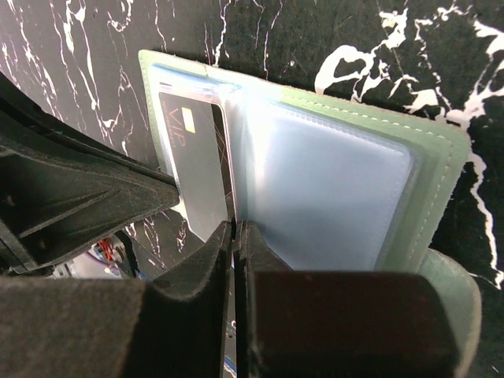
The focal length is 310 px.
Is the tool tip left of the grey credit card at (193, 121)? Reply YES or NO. NO
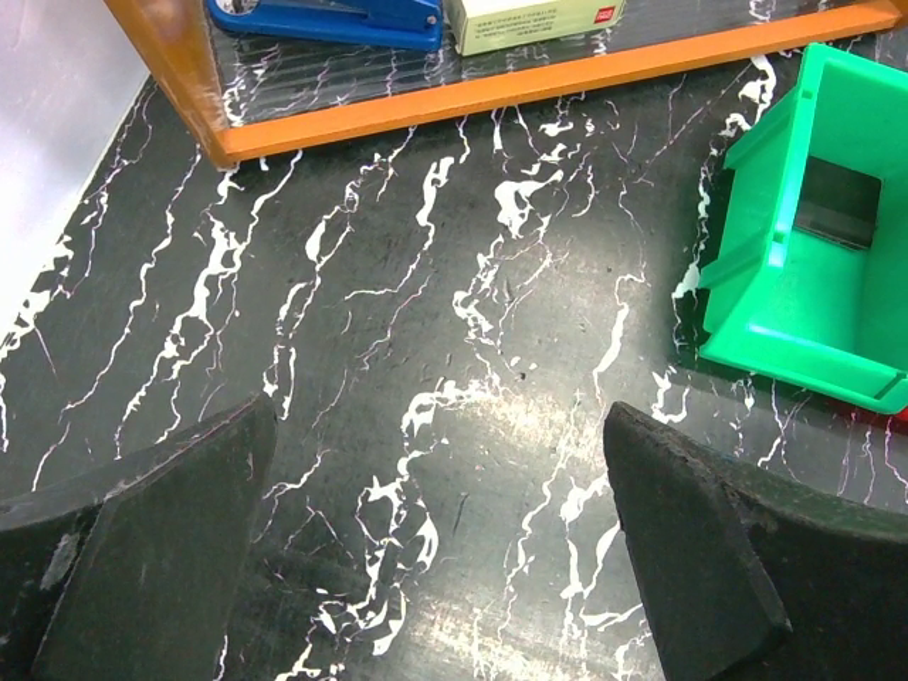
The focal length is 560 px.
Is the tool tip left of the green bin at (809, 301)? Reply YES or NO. YES
